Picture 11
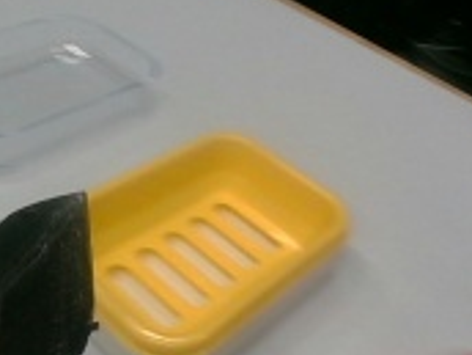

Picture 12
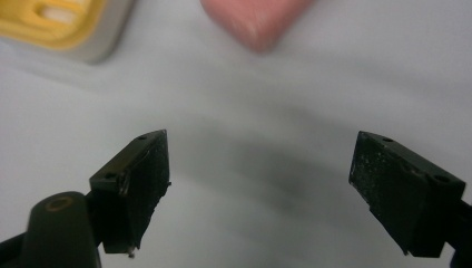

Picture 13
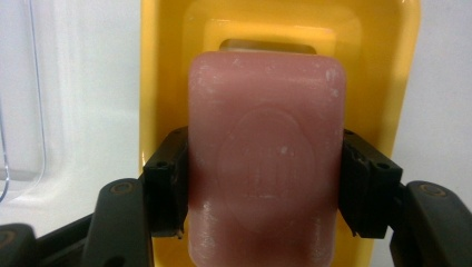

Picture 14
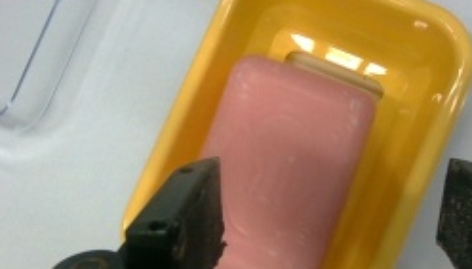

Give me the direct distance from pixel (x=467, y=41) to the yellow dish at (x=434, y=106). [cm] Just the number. 2.4
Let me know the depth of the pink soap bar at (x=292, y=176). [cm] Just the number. 13.4
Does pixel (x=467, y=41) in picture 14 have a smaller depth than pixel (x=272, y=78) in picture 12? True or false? true
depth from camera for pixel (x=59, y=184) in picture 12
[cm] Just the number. 16.0
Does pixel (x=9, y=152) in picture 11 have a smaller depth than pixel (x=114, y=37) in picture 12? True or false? false
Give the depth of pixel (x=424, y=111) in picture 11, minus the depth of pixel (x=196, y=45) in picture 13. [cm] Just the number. 34.5
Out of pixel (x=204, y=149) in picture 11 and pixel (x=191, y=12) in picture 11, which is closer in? pixel (x=204, y=149) in picture 11
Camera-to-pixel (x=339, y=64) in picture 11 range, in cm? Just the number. 48.4
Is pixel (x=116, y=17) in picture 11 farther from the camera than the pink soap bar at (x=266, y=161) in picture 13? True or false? true
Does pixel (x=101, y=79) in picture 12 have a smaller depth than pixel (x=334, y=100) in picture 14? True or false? false
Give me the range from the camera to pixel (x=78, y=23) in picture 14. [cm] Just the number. 20.8
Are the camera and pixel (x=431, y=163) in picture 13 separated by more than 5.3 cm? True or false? true
